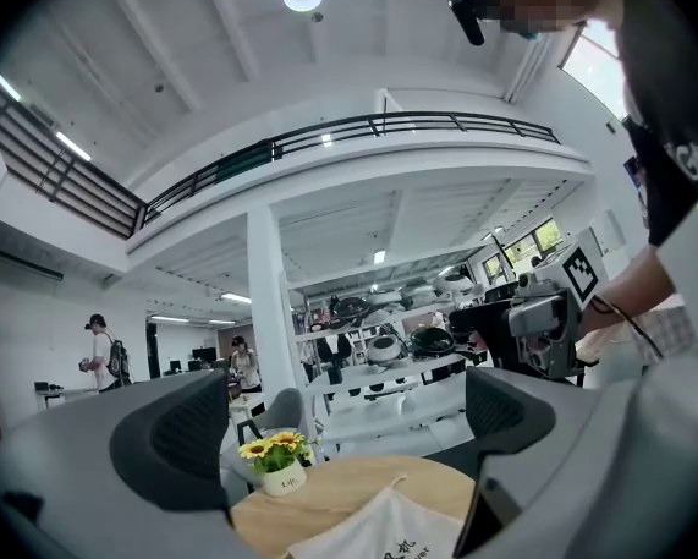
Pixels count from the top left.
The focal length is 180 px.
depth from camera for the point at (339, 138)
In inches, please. 73.6 inches
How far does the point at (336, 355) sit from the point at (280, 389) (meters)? 0.733 meters
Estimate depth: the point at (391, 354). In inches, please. 55.8 inches
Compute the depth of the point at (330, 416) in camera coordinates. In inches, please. 61.3 inches
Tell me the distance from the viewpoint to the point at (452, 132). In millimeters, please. 1512 millimeters
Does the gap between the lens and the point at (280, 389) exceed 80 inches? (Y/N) N
